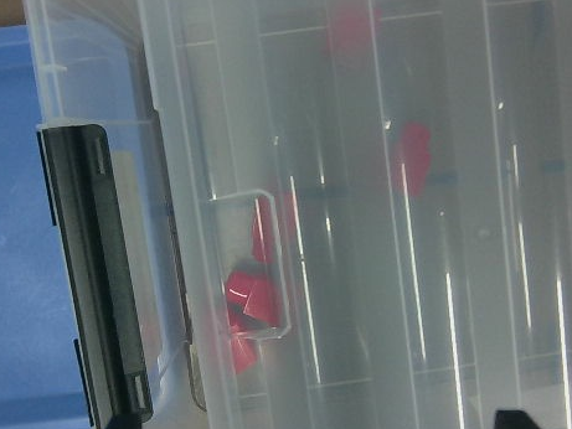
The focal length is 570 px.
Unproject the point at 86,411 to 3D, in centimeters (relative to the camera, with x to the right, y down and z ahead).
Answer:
(-17.1, 16.9, 48.8)

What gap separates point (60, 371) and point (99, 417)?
0.667ft

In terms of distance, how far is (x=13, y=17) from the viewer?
0.46 metres

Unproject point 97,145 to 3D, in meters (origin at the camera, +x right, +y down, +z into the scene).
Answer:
(-0.102, -0.037, 0.308)

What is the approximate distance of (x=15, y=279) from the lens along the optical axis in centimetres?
48.5

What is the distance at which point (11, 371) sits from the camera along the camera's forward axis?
495mm

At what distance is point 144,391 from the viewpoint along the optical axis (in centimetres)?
32.6

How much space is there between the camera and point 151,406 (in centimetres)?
33.0

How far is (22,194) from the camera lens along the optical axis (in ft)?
1.56

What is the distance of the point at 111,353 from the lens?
0.32m

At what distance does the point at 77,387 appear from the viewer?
50.0 centimetres

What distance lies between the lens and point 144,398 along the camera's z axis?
1.071ft

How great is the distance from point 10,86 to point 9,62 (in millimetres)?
19

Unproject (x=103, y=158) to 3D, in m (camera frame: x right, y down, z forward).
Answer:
(-0.099, -0.031, 0.310)
